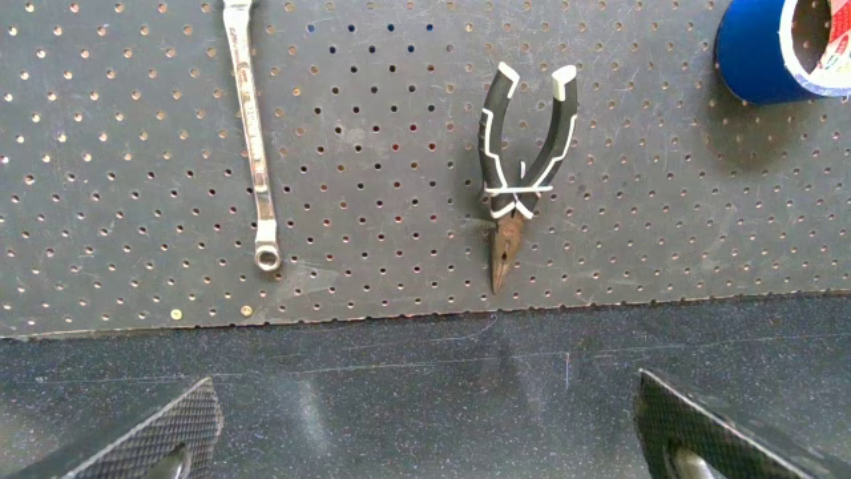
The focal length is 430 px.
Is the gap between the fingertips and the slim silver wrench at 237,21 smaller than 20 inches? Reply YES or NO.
YES
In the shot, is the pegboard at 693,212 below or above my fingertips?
The pegboard at 693,212 appears above the fingertips in the shot.
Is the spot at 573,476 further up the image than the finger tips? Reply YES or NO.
NO.
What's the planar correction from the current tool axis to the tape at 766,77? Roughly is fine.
I'd say 8 inches to the right and 2 inches up.
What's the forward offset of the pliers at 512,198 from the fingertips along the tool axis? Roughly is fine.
8 inches or so.
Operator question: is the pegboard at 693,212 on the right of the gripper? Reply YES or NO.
YES
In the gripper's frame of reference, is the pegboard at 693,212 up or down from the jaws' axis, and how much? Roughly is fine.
In the tool frame, the vertical correction needed to align with the pegboard at 693,212 is 2 inches down.
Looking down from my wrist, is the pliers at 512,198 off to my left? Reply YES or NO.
NO
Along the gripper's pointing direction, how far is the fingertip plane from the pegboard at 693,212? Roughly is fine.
10 inches or so.
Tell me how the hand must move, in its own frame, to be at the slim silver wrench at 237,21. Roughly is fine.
Using the gripper's own axes, the move from the fingertips to the slim silver wrench at 237,21 is 5 inches to the left, 3 inches up and 9 inches forward.
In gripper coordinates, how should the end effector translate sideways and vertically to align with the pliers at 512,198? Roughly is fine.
To line the gripper up with the pliers at 512,198 in its own frame, it should move 2 inches to the right and 1 inch down.
